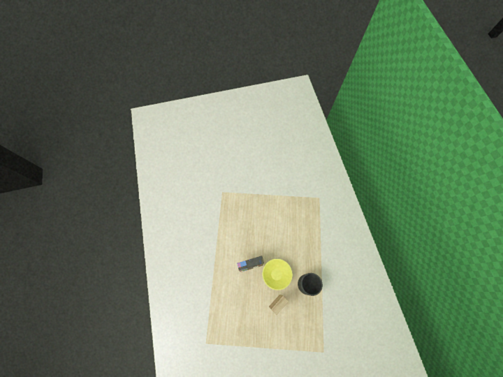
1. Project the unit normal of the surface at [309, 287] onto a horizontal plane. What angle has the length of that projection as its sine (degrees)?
about 0°
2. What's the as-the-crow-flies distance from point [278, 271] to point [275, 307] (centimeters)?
about 13.4 cm
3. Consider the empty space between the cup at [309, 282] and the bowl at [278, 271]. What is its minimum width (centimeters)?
about 2.2 cm
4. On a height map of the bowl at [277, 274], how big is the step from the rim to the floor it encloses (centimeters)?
about 2.5 cm
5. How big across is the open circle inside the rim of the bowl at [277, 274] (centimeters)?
about 8.1 cm
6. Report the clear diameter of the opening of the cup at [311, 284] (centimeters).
about 5.3 cm
